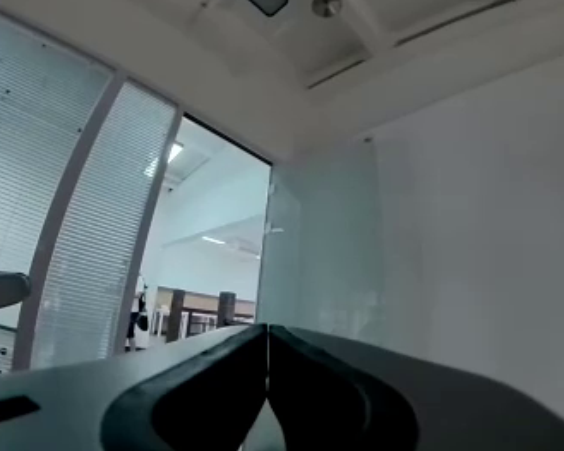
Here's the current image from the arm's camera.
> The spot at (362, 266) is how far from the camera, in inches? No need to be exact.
60 in.
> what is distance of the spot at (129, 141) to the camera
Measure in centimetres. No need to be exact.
133 cm.
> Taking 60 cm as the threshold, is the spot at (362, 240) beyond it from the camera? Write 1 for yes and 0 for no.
1
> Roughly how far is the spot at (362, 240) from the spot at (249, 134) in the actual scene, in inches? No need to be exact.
49 in.
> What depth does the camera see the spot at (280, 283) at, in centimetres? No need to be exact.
183 cm.
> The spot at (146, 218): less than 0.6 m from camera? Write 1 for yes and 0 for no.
0
